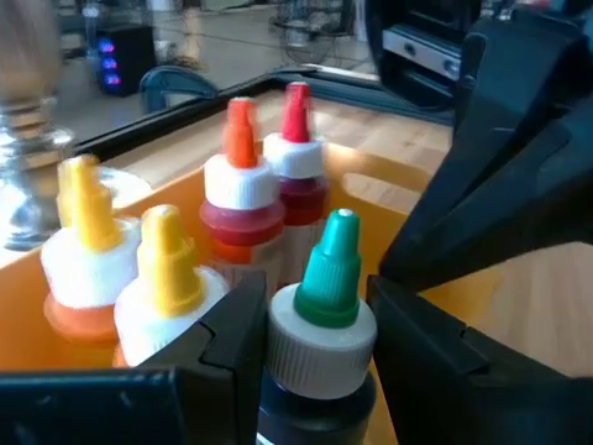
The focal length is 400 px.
(1) With a reach of 1 centimetre from the fingertips, would the gripper be unable to touch the white collar @ 319,359 without moving the arm? Answer yes or no.
Solution: yes
(2) what move in the camera's directions, left/right, up/down and forward/back, gets the green-capped food coloring bottle @ 324,324 to where the white collar @ 319,359 is? Use cm.
Solution: 0.1 centimetres left; 0.7 centimetres down; 0.4 centimetres back
